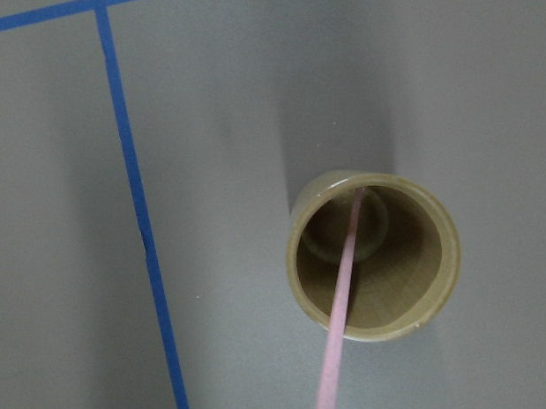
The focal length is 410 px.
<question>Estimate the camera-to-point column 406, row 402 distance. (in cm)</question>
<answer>approximately 32.9 cm</answer>
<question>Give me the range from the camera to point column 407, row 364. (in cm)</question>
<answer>approximately 32.6 cm</answer>
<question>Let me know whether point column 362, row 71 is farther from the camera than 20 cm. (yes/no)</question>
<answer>yes</answer>
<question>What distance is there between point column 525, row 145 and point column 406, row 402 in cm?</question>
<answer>approximately 22.2 cm</answer>
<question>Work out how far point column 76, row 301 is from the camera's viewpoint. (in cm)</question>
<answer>approximately 33.8 cm</answer>
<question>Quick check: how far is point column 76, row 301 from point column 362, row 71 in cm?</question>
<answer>approximately 29.5 cm</answer>
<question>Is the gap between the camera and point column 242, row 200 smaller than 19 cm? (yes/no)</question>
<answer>no</answer>
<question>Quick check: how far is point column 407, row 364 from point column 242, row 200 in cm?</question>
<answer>approximately 18.7 cm</answer>
